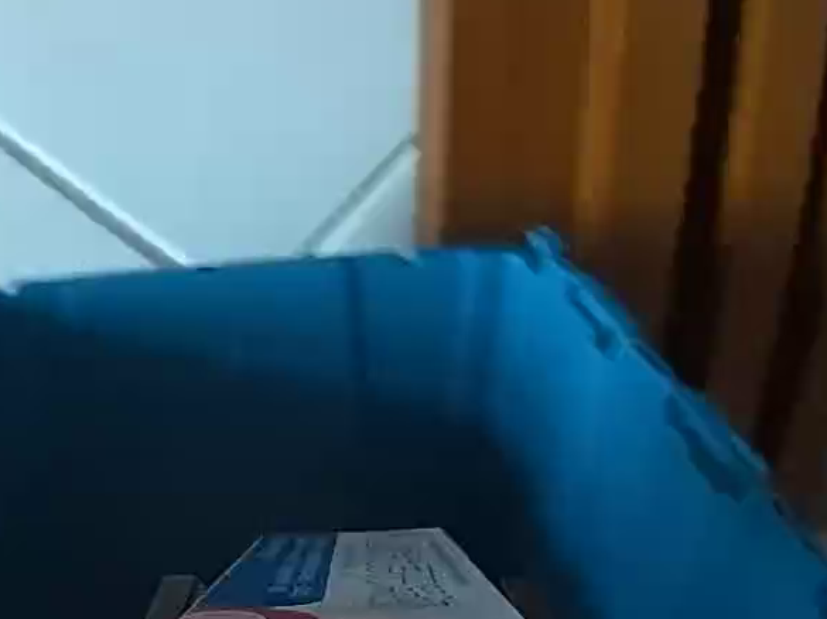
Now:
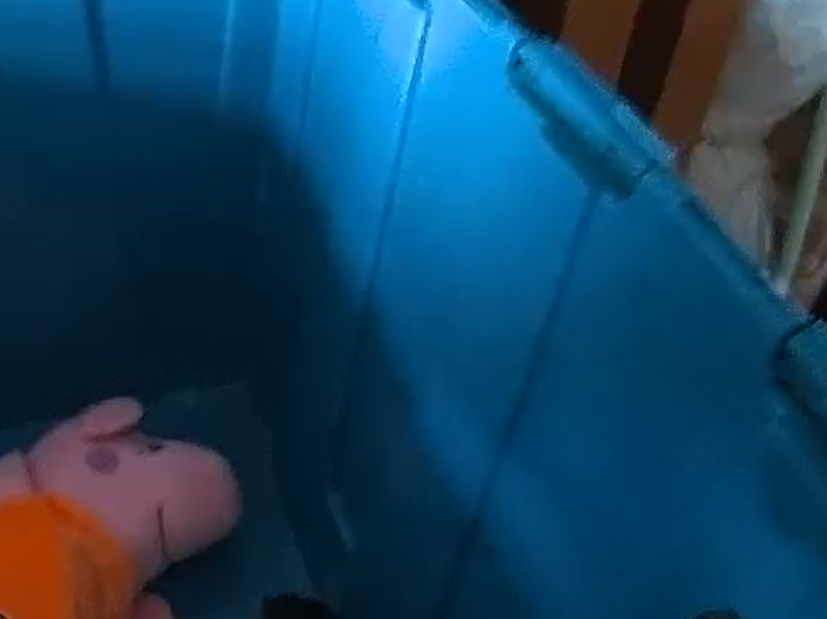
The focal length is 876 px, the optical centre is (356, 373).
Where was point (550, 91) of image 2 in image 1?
[693, 425]
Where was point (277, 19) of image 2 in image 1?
[496, 348]
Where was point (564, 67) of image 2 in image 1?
[703, 411]
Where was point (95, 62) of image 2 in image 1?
[356, 369]
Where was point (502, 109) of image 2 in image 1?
[661, 435]
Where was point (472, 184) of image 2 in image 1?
[642, 485]
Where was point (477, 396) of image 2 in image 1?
out of view
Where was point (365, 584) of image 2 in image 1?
out of view
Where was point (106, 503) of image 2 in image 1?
out of view
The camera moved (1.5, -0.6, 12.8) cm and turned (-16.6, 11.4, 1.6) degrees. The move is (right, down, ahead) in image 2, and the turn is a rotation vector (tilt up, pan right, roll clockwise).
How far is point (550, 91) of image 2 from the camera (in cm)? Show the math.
In image 1: (693, 425)
Lens distortion: too large to triangulate
Estimated depth: about 22.6 cm
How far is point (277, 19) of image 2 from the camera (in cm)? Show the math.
In image 1: (496, 348)
Lens distortion: too large to triangulate
Estimated depth: about 39.4 cm
